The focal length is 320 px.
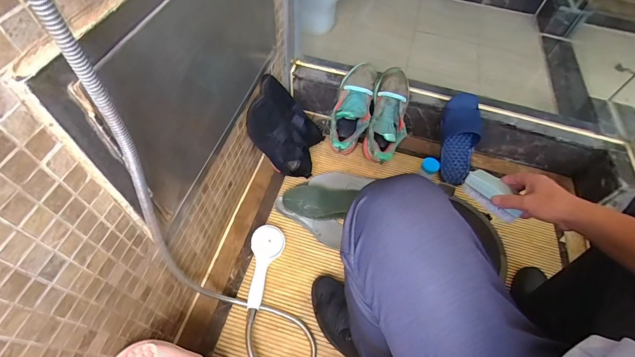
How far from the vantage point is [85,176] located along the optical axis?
356 mm

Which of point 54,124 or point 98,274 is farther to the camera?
point 98,274

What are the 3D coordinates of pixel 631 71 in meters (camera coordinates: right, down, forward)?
(1.622, -0.553, 1.635)

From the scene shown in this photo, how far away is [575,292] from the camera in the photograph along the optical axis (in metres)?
0.612

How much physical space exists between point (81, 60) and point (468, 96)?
101.6 cm

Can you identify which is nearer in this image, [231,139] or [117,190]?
[117,190]

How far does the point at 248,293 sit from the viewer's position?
74.8cm

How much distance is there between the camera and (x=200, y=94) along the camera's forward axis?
1.986 feet

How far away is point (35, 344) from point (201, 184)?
0.346 meters

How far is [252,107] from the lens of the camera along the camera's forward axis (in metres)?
0.765

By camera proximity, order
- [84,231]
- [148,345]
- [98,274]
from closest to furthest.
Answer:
[84,231] < [98,274] < [148,345]

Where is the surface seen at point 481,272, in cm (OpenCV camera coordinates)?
(17.4, 9.9, 33.6)

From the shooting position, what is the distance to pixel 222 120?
0.685 m

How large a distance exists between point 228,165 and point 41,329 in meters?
0.454

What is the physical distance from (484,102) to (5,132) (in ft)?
3.626

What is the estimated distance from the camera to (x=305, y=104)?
1.110m

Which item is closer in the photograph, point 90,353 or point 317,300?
point 90,353

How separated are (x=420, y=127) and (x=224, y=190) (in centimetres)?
68.9

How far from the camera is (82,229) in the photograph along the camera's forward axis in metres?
0.375

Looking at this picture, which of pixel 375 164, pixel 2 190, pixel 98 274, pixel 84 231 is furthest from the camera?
pixel 375 164

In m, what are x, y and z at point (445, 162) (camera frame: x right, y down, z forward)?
(0.403, -0.051, 1.002)

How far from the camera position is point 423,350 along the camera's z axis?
31.6 cm

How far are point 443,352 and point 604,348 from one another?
185mm
